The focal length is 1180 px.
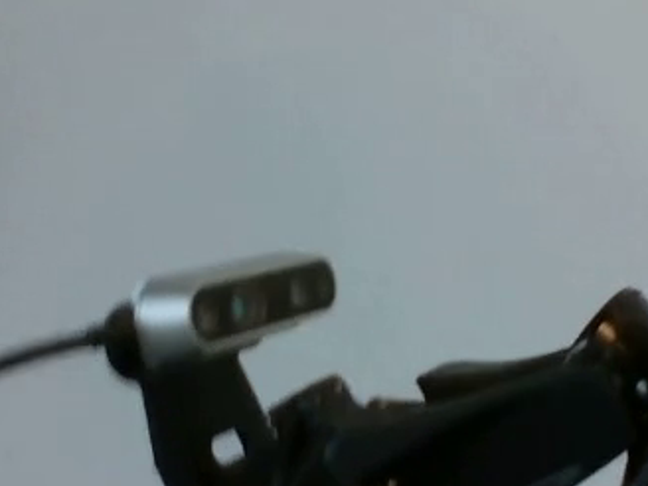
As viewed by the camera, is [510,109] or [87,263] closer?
[510,109]

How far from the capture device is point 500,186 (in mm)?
837

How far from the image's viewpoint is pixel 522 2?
2.646ft

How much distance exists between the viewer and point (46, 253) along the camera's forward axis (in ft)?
3.65

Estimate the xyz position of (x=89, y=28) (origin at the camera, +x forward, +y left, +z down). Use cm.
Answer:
(103.5, 20.1, -18.4)

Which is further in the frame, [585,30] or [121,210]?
[121,210]

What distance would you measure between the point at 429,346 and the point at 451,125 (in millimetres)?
170

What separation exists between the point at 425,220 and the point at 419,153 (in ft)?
0.16

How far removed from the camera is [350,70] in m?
0.89

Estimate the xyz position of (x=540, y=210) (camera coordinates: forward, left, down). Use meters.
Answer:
(0.823, -0.149, -0.022)

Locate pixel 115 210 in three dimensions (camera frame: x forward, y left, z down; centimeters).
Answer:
(105.5, 18.5, -2.9)

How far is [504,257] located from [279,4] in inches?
10.30

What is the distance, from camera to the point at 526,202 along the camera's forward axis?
0.83 meters

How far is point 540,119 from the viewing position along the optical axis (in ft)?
2.66

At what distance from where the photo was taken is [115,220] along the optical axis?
1.06 m

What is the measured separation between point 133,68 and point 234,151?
4.88 inches

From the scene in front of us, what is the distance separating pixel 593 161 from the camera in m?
0.79

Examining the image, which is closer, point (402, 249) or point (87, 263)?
point (402, 249)

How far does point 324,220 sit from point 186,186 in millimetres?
141

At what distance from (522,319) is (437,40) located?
206 millimetres

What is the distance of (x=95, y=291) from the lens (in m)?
1.09
